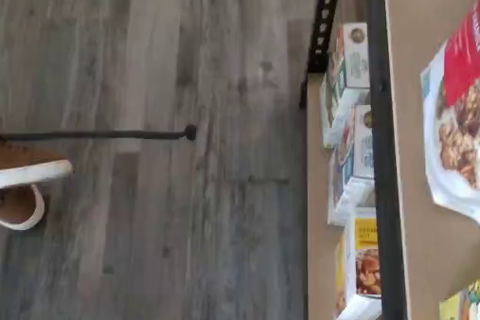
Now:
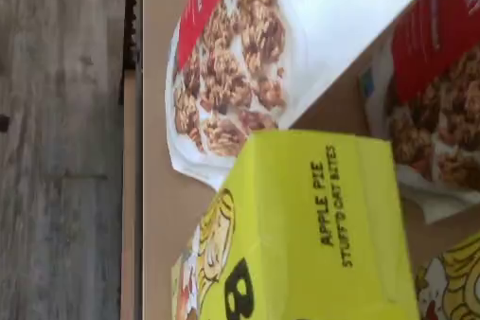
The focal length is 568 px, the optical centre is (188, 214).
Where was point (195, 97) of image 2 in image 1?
[473, 136]
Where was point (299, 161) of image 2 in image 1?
out of view
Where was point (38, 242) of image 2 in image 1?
[225, 246]
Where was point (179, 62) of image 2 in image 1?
[447, 97]
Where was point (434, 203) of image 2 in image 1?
out of view
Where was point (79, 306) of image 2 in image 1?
[265, 308]
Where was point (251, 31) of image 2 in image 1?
out of view
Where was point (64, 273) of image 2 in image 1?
[251, 275]
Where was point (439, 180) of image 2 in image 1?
out of view
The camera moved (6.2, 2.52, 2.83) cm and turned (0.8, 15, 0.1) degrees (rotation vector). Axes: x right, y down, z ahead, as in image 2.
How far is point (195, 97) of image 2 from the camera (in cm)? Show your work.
In image 1: (473, 136)
Lens distortion: small
Without the rotation = (473, 136) rotated by (-0.8, -15, -0.1) degrees = (305, 150)
Shift in x = 305 - 195 = 110 px
Pixels from centre = 305 - 188 = 117 px
Depth = (focal length × move right - pixels from centre × move ahead) / shift = (568 × 6.2 - 117 × 2.83) / 110 = (3521.6 - 331.11) / 110 = 3190.49 / 110 = 29.0 cm
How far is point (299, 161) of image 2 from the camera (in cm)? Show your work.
In image 1: out of view, so can't triangulate
Depth ≈ 18.0 cm
